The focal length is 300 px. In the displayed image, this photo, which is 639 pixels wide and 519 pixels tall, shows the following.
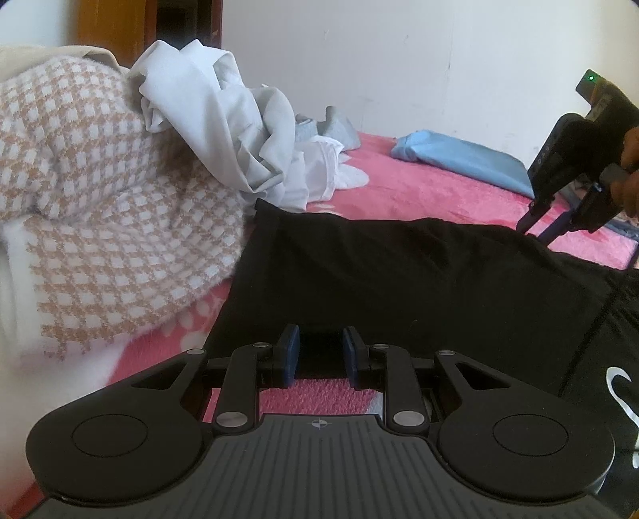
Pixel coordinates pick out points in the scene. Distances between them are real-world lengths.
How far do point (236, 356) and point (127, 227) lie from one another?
145 mm

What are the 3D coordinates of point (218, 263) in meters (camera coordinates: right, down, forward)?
(-0.068, 0.000, 0.190)

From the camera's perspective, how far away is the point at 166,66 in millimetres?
145

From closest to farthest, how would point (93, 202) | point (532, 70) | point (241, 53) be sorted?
point (93, 202), point (532, 70), point (241, 53)

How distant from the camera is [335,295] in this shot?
19.0cm

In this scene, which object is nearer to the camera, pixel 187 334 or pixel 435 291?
pixel 187 334

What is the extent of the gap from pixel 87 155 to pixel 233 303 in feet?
0.426

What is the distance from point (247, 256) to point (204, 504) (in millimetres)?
180

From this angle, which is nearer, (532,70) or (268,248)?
(268,248)

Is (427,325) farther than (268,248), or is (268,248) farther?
(268,248)

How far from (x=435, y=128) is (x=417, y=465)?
1399mm

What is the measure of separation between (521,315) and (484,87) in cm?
127.1

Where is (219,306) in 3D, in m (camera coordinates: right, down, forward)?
(-0.065, 0.028, 0.183)

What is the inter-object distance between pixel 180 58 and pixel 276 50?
1.425 meters

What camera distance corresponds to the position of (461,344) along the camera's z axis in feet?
0.525

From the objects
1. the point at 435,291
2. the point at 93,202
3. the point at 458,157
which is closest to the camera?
the point at 93,202

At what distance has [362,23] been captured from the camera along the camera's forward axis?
100.6 cm

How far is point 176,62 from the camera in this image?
0.491 ft

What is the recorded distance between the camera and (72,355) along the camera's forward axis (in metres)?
0.101

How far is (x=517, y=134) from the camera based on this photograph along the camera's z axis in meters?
1.030

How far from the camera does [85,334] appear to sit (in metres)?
0.108

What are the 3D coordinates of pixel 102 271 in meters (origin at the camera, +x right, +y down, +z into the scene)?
(-0.121, 0.005, 0.133)

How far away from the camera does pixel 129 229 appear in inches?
6.86
